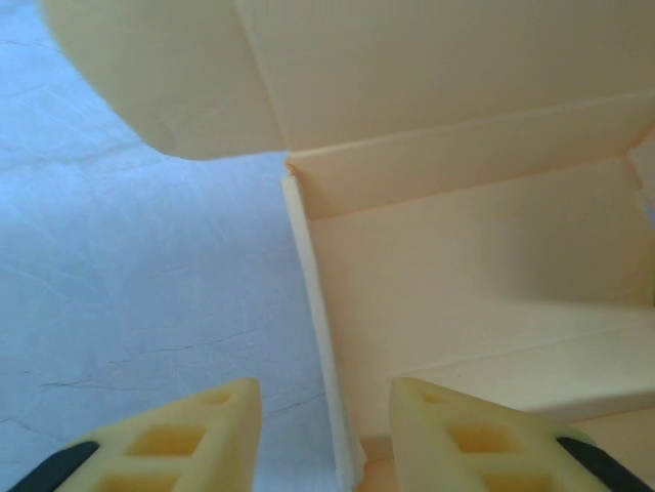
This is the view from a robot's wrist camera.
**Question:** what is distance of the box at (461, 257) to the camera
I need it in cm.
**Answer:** 16.9 cm

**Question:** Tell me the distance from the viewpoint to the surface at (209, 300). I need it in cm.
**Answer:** 16.9 cm

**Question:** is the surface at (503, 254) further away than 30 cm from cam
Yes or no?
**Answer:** No

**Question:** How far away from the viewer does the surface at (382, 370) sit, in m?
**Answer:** 0.156 m

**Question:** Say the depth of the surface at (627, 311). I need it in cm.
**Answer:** 15.8 cm

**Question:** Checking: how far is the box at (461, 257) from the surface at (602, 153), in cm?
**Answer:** 7.8 cm

